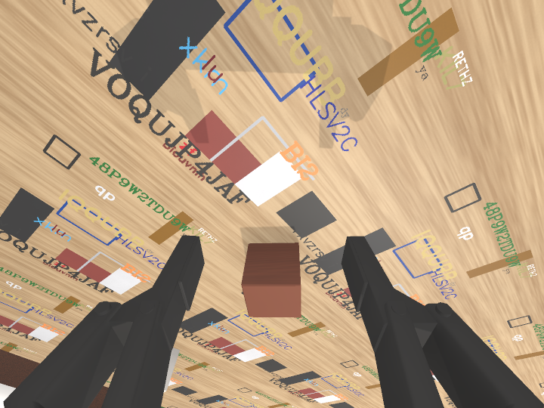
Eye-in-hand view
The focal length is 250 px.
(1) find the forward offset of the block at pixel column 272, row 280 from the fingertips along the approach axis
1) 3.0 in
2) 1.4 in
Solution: 2
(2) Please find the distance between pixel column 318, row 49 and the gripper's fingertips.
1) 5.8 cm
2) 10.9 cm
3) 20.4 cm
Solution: 2
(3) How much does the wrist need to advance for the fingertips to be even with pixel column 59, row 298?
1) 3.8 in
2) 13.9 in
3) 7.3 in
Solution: 1
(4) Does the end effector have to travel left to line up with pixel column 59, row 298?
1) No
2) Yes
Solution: 2
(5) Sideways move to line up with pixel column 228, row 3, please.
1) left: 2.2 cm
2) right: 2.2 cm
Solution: 1
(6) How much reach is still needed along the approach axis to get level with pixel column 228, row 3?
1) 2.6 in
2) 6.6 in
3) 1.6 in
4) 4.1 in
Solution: 1
